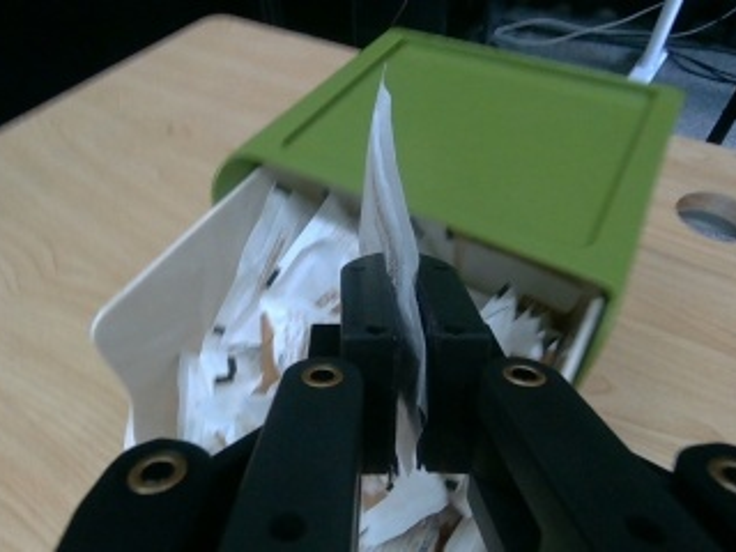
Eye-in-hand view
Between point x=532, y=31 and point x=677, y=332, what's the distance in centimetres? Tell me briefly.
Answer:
Looks like 189.3 cm.
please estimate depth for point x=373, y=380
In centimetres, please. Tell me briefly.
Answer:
Somewhere near 7.9 cm.
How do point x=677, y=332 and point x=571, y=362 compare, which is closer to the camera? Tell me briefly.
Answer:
Point x=571, y=362 is in front.
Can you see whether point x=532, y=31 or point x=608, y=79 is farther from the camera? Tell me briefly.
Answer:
The more distant is point x=532, y=31.
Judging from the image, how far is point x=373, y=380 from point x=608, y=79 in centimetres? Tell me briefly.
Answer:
19.8 cm or so.
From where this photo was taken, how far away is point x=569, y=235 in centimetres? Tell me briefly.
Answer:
I'd estimate 15.7 cm.
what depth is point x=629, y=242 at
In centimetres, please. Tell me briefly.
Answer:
Approximately 15.4 cm.
